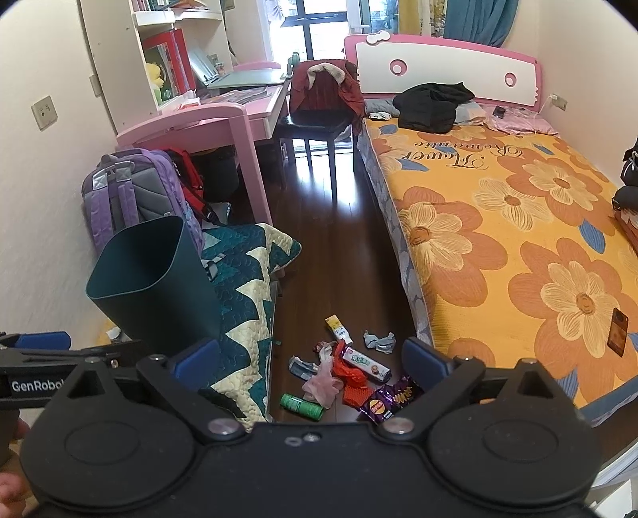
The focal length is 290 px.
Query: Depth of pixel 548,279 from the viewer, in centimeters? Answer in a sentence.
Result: Along the camera's viewing axis, pixel 548,279 is 67.2cm out.
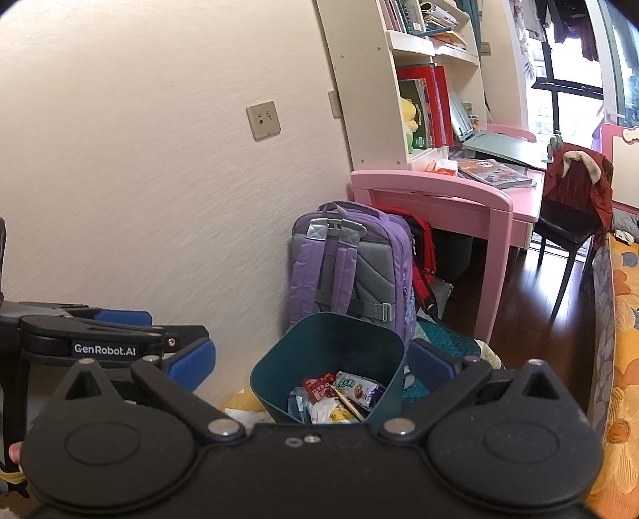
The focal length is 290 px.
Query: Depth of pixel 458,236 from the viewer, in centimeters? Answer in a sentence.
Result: Along the camera's viewing axis, pixel 458,236 is 108.8cm out.
